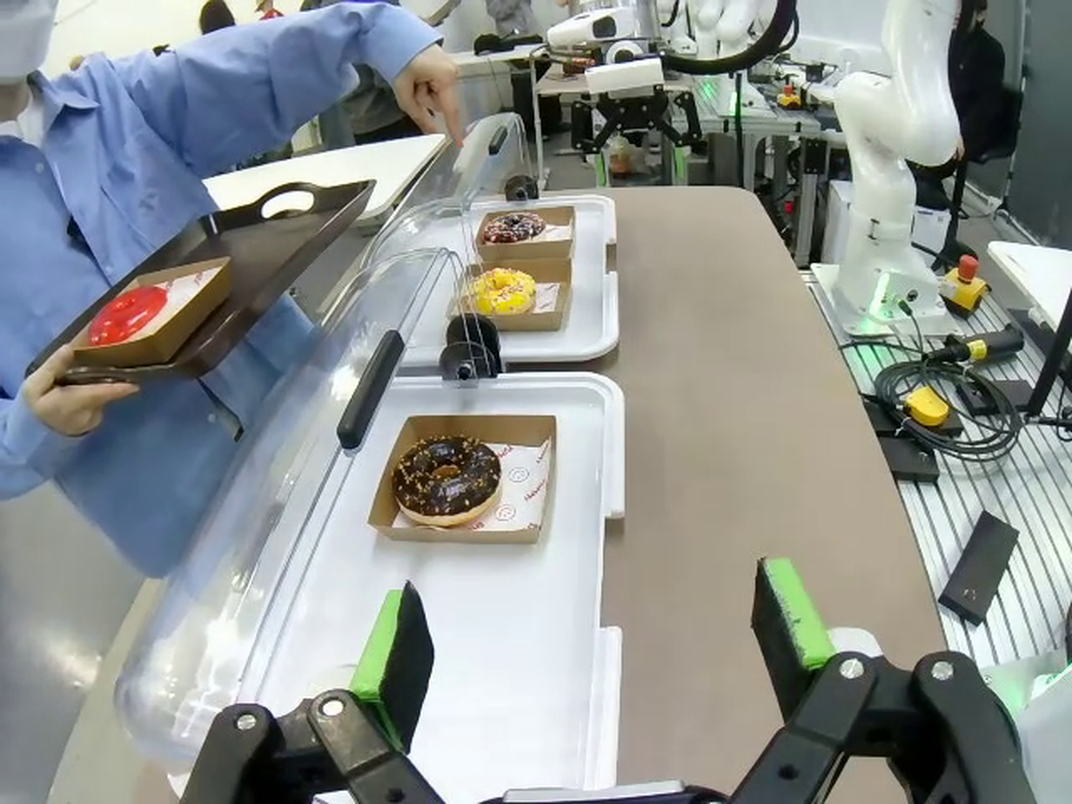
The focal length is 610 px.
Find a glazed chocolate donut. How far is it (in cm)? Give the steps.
Location: (444, 481)
Edges: (392, 482), (499, 482)
Apparent span = 499 - 392 = 107 px
Real span ≈ 9.0 cm
Depth = focal length × real span / apparent span = 610 × 9.0 / 107 = 51.3 cm
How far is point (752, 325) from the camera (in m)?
0.682
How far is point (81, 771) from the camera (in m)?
1.031
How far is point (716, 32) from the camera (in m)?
2.022
